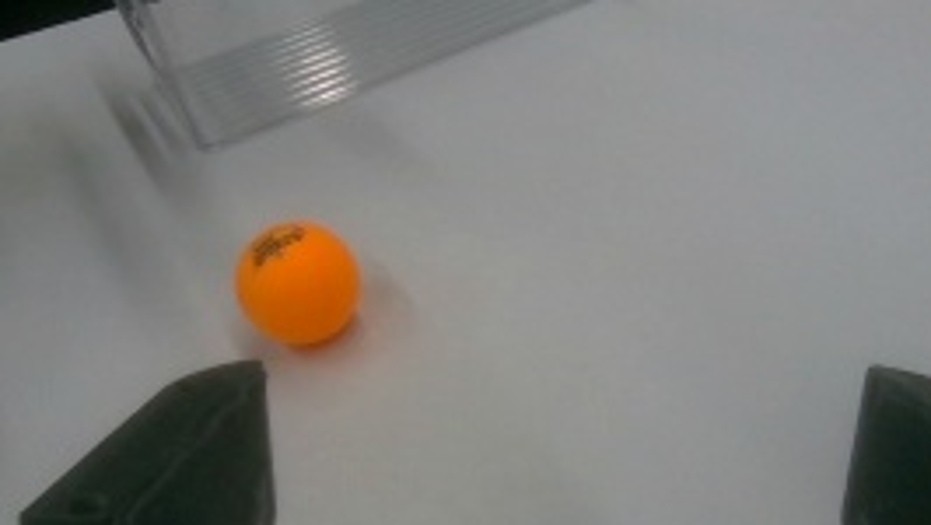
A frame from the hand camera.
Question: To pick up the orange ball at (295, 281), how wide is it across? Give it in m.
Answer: About 0.038 m.

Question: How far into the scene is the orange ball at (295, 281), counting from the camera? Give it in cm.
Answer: About 23.3 cm.

